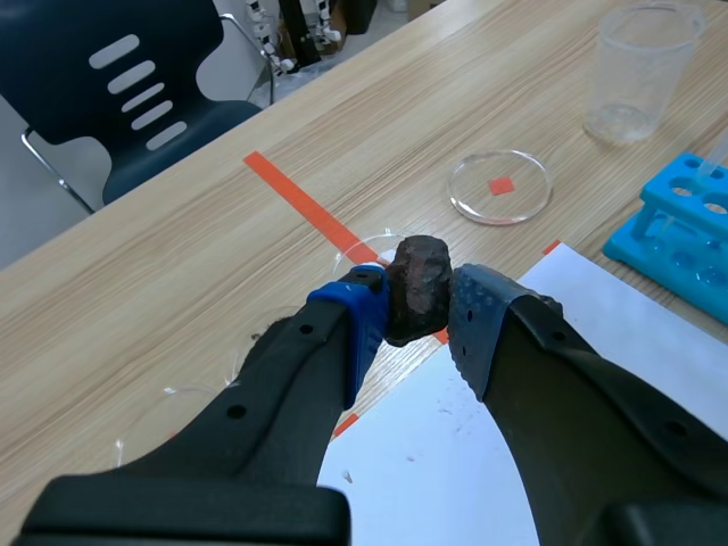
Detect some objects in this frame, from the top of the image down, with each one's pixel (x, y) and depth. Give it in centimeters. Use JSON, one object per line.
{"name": "clear plastic cup", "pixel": [644, 50], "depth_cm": 32.9}
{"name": "dark blue chair", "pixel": [121, 74], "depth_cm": 82.8}
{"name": "clear petri dish", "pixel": [493, 187], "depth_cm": 39.3}
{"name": "blue test tube rack", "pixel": [678, 239], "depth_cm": 31.4}
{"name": "clear petri dish", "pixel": [386, 243], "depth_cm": 37.7}
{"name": "clear petri dish", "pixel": [231, 369], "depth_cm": 33.7}
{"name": "clear petri dish", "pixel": [176, 407], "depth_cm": 32.8}
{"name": "white paper sheet", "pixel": [428, 464], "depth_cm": 28.0}

